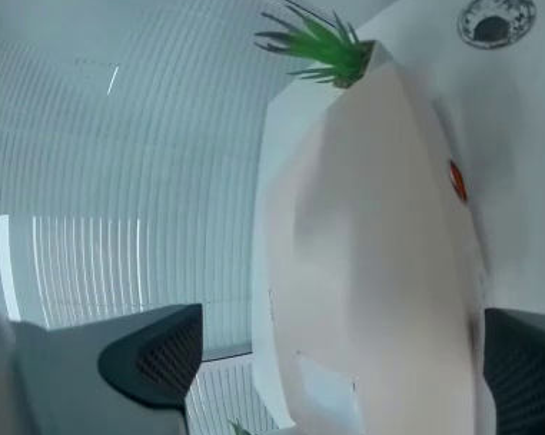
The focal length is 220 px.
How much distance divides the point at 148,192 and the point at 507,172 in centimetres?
62.0

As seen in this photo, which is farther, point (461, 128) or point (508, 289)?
point (461, 128)

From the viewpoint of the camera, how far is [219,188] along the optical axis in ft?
1.878

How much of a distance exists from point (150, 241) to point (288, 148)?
38.7 centimetres

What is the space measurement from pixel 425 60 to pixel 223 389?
2.868 ft

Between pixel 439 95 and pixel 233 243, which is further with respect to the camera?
pixel 233 243

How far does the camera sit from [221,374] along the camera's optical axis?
584 mm

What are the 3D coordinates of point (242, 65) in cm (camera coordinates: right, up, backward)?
(-10.7, 42.6, -55.4)

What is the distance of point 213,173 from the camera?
1.846ft

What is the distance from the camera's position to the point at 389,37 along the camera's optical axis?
0.636 ft

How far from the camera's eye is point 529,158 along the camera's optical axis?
0.252 ft

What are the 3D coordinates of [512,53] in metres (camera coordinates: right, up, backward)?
(0.176, 0.133, -0.073)

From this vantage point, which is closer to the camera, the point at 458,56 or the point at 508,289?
the point at 508,289

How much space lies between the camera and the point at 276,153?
1.640ft

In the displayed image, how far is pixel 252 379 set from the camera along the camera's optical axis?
2.039 ft

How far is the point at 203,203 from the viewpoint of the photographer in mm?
560

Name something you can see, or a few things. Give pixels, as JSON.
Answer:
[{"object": "box", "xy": [371, 319]}]

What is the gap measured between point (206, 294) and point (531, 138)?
66.7 centimetres
